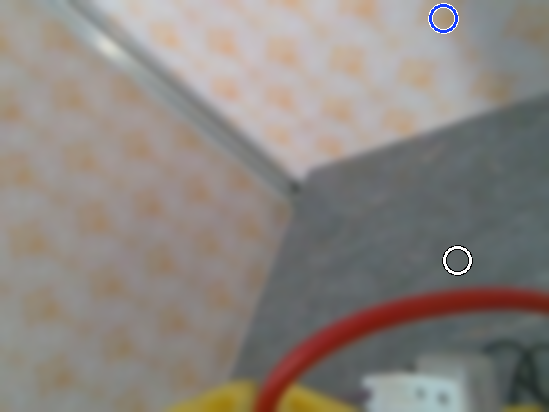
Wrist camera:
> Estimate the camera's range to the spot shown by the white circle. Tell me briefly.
The depth is 53.3 centimetres.
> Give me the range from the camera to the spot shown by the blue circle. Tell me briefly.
About 55.4 centimetres from the camera.
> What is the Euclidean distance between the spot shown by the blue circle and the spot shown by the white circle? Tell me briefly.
Roughly 27.5 centimetres in a straight line.
